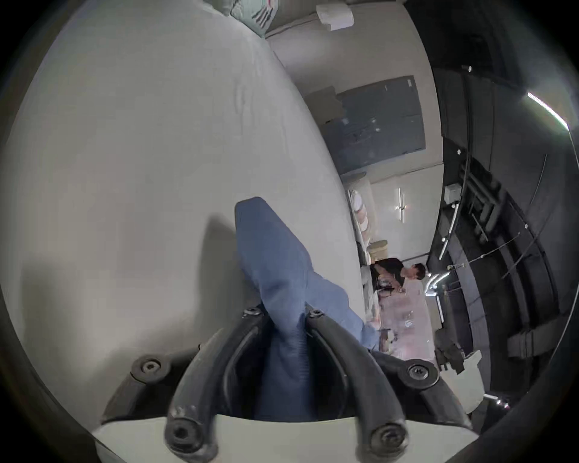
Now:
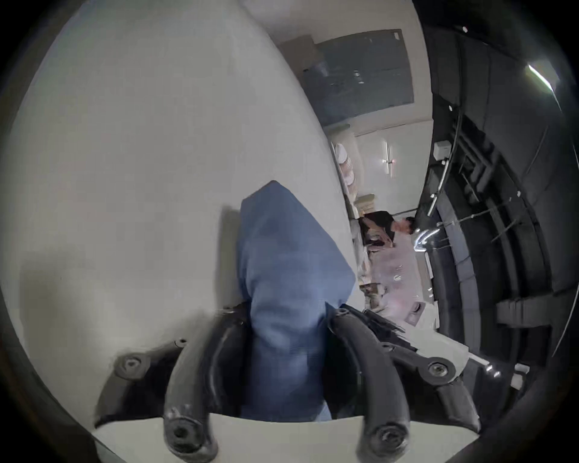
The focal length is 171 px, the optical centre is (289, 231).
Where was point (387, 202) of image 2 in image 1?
[400, 248]
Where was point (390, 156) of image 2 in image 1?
[403, 202]
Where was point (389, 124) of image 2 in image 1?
[402, 171]
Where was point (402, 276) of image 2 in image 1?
[413, 321]
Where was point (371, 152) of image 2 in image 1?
[385, 199]
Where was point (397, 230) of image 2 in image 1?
[406, 276]
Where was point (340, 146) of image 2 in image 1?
[356, 193]
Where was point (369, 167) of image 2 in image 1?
[383, 213]
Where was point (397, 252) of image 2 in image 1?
[407, 297]
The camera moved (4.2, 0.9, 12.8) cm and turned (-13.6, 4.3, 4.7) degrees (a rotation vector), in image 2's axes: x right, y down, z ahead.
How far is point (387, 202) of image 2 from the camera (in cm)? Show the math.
In image 1: (400, 248)
Lens distortion: too large to triangulate
Depth by eye: about 471.1 cm
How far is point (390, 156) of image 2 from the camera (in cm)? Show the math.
In image 1: (403, 202)
Lens distortion: too large to triangulate
Depth by eye: about 318.5 cm
